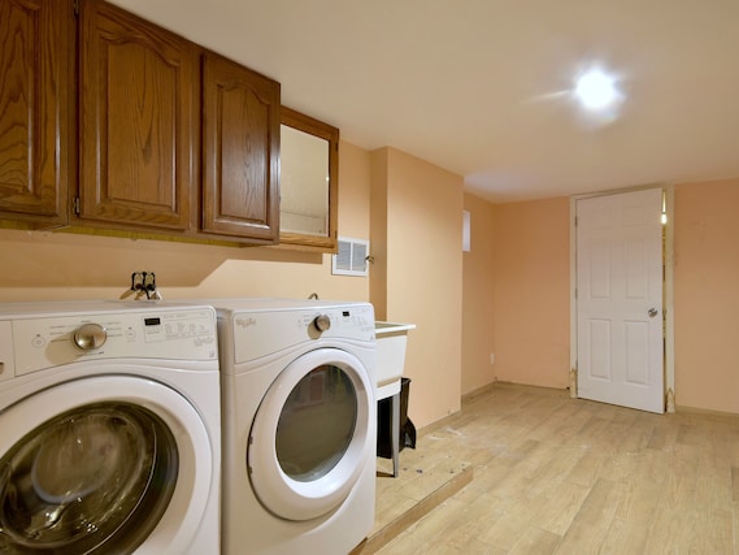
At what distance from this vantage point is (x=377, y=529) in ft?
5.79

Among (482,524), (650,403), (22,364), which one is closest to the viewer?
(22,364)

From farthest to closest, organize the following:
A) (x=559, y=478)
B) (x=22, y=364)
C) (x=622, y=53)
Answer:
(x=559, y=478) > (x=622, y=53) > (x=22, y=364)

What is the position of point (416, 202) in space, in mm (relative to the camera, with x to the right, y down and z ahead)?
(346, -552, 3001)

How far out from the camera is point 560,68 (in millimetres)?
1760

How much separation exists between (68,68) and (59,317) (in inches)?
35.7

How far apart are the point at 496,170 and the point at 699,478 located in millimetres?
2463

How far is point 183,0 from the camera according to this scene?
1.43 meters

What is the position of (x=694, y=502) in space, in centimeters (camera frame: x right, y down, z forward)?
(170, 118, 209)

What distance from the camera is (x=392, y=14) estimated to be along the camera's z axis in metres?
1.46

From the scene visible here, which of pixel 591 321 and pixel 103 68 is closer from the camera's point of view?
pixel 103 68

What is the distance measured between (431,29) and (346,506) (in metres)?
1.81

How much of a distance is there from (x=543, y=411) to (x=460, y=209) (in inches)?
77.2

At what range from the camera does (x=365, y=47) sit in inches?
65.6

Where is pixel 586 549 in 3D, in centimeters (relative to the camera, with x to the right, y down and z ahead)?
(94, 117, 174)

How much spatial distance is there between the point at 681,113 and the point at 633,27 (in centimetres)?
100

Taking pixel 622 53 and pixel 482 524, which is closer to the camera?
pixel 622 53

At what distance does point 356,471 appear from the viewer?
1.56 metres

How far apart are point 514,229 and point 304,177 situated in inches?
117

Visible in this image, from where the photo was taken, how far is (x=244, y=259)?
7.15ft

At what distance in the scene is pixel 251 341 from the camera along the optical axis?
1.26 metres

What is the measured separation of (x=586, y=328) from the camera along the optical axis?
159 inches

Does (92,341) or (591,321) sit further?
(591,321)
